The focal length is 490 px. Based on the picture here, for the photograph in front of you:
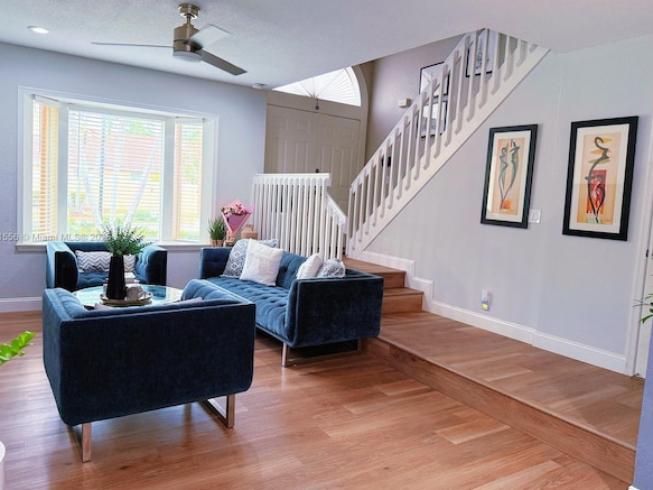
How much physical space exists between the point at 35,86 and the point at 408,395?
454 centimetres

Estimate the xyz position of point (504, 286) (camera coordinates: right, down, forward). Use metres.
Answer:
(1.63, 0.38, 4.44)

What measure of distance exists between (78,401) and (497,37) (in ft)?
13.9

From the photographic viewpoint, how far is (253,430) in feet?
9.31

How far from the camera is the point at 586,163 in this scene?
12.5 feet

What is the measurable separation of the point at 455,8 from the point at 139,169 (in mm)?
4046

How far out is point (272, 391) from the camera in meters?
3.40

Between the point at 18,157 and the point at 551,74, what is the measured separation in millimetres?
5007

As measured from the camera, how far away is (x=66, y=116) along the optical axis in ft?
17.1

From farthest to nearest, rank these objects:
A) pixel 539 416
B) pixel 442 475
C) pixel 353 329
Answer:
pixel 353 329
pixel 539 416
pixel 442 475

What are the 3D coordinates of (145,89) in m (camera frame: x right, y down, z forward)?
(-2.00, -1.72, 5.34)

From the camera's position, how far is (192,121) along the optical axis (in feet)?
19.1

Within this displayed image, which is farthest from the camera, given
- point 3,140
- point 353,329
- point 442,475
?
point 3,140

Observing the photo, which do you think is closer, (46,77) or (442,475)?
(442,475)

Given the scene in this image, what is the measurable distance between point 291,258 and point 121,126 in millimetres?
2606

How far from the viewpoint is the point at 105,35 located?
4131mm

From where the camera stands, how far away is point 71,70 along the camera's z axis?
493 centimetres

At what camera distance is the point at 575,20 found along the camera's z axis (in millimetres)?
3232

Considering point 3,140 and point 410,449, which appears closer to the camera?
point 410,449

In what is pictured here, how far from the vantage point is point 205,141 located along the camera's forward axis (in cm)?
593

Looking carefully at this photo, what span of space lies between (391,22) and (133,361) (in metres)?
2.81

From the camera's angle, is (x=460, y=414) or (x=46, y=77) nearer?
(x=460, y=414)

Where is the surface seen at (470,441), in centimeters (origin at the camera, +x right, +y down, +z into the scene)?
(85, 115, 287)
